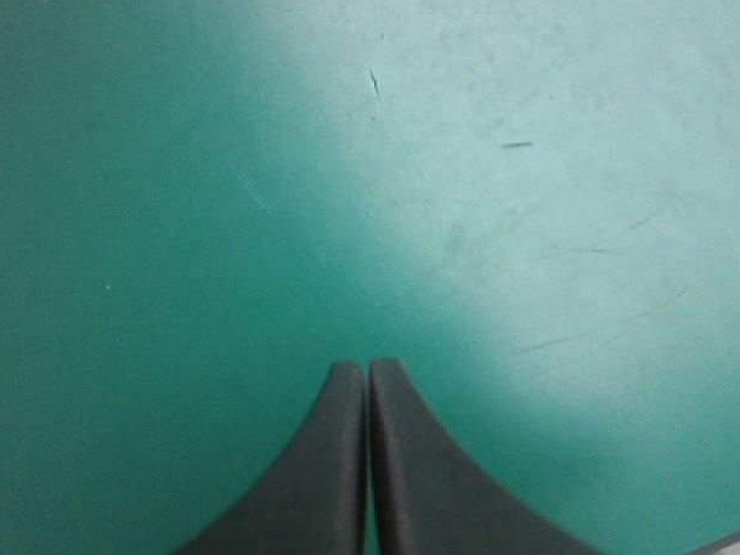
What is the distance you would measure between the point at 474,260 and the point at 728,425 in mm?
80

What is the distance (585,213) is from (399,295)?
0.06m

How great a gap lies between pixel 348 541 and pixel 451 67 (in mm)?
150

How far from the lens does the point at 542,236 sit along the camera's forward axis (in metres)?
0.17

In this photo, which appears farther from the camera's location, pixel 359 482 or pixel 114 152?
pixel 114 152

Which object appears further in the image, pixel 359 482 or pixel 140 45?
pixel 140 45

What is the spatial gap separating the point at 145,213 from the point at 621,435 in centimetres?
15.5

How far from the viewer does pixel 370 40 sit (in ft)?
0.60

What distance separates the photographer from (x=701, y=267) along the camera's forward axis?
16.9cm

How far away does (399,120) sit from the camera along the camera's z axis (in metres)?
0.18

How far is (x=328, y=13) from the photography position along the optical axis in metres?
0.19

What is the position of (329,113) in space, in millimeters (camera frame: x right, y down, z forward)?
(-12, -51, 184)

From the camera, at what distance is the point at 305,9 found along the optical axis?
0.612 feet

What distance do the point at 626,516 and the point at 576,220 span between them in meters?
0.08

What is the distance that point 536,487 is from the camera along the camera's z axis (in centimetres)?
17.1

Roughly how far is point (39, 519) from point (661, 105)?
224 mm

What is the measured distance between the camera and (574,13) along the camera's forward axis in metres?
0.18

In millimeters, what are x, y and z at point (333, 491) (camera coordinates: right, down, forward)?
(-4, 26, 75)

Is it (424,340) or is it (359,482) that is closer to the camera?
(359,482)

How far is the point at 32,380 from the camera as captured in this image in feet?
0.63

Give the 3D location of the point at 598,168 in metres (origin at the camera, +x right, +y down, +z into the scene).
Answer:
(0.066, -0.032, 0.174)
